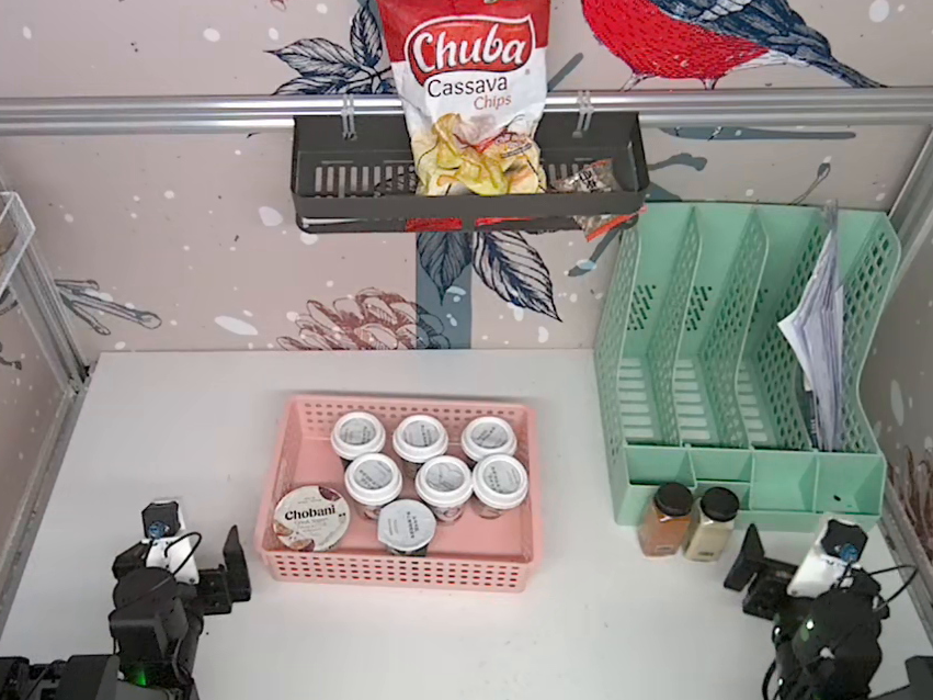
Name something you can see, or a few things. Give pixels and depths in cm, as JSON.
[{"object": "Chobani yogurt cup", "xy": [311, 518], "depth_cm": 99.4}, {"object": "orange spice bottle", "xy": [657, 537], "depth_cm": 97.7}, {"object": "pink plastic basket", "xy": [371, 490], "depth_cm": 99.7}]
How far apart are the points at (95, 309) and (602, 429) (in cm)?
77.8
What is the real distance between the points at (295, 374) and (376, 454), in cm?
29.1
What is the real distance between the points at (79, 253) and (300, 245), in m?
0.312
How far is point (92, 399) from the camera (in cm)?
122.2
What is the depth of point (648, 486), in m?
0.993
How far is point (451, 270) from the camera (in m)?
1.176
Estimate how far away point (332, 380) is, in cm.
126.1
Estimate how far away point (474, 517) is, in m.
1.048
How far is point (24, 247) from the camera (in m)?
0.926
